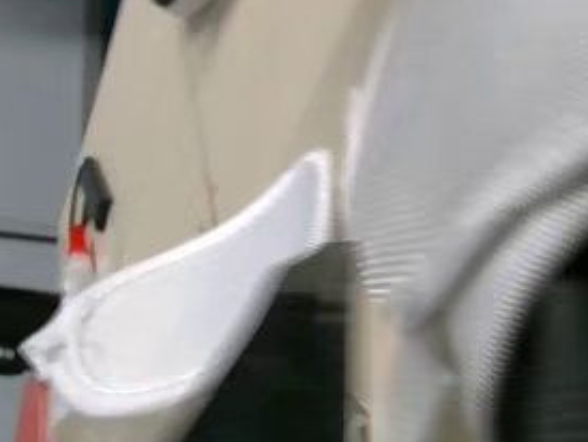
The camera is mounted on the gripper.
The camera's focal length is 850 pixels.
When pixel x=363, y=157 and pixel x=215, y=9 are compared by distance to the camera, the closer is pixel x=363, y=157.
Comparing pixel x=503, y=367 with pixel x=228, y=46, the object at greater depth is pixel x=228, y=46.
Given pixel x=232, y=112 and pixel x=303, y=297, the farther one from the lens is pixel x=232, y=112.
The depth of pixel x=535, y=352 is 0.08 metres.
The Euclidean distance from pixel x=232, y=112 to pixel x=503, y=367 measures 0.33 metres.
